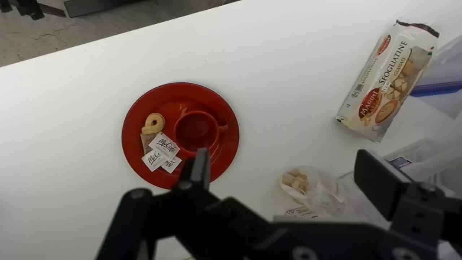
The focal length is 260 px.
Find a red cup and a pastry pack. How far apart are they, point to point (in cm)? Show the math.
Red cup: pixel (197, 130), depth ≈ 59.2 cm
Pastry pack: pixel (389, 81), depth ≈ 59.5 cm
Difference in the image plane ≈ 44.6 cm
Depth difference = 59.5 − 59.2 = 0.3 cm
Total distance = √(difference in the image plane² + depth difference²) = √(44.6² + 0.3²) = 44.6 cm
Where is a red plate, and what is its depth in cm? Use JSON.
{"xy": [220, 159], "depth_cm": 62.6}
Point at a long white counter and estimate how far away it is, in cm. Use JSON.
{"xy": [267, 83], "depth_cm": 60.7}
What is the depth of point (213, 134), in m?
0.587
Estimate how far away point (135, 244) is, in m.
0.081
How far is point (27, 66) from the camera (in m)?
0.513
